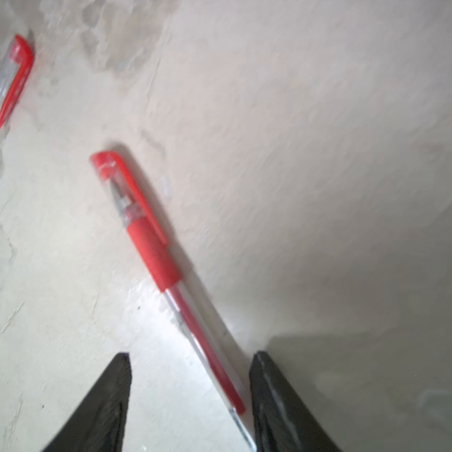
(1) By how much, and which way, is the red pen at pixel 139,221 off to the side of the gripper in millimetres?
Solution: left: 23
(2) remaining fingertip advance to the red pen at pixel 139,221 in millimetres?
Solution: 40
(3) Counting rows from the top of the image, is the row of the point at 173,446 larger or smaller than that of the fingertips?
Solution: larger
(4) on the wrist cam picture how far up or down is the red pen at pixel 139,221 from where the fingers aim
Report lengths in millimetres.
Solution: up: 37
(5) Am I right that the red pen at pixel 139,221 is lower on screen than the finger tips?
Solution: no
